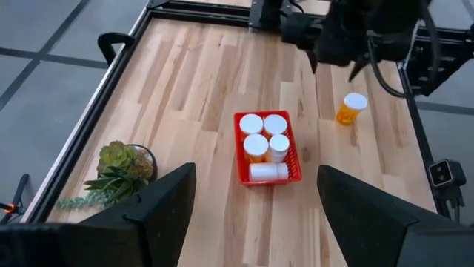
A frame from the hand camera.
After going 37 cm forward, am I still short of the small green potted plant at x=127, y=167?
A. Yes
B. No
Answer: B
fingertips—the red basket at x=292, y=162 distance?
A. 72 cm
B. 36 cm
Answer: B
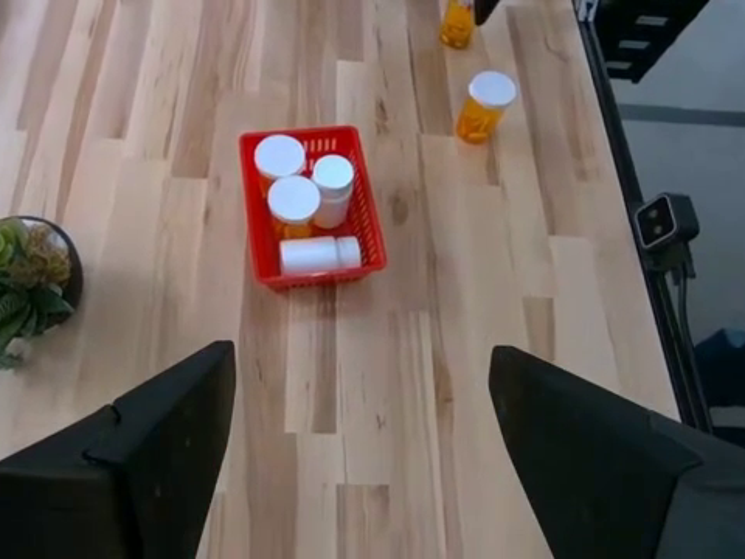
After going 10 cm forward, am I still short of the small green potted plant?
A. No
B. Yes
Answer: B
fingertips—the red basket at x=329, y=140 distance?
A. 41 cm
B. 22 cm
Answer: A
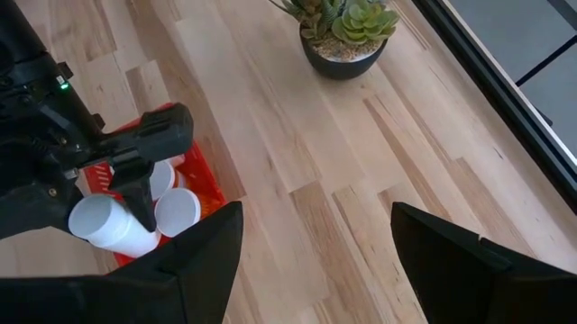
After going 40 cm forward, am I still short of the potted plant?
A. Yes
B. No
Answer: B
fingertips—the basket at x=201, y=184 distance?
A. 23 cm
B. 15 cm
C. 56 cm
D. 36 cm
Answer: A
